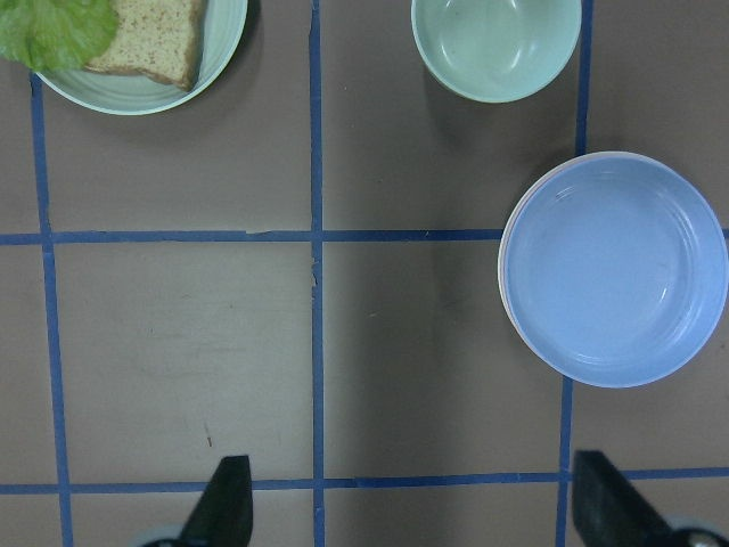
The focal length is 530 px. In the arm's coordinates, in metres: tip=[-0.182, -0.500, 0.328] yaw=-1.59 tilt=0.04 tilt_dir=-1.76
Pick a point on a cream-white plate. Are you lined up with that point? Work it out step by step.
Cream-white plate: pixel (128, 96)
Where the gripper would land: (366, 296)
Offset right in the picture ~ -0.202 m
Offset up in the picture ~ 0.179 m
Picture right, in the arm's axes = (cos(yaw), sin(yaw)) = (cos(-1.59), sin(-1.59)) = (-0.019, -1.000)
Picture up, in the arm's axes = (-sin(yaw), cos(yaw)) = (1.000, -0.019)
Move = offset right * picture right + offset up * picture up = -0.202 * (-0.019, -1.000) + 0.179 * (1.000, -0.019) = (0.183, 0.199) m
Goal = tip + move = (-0.182, -0.500) + (0.183, 0.199) = (0.001, -0.301) m
Length of the move = sqrt(0.183**2 + 0.199**2) = 0.270 m
Lined up (within 0.02 m)? 0.270 >= 0.02, so no
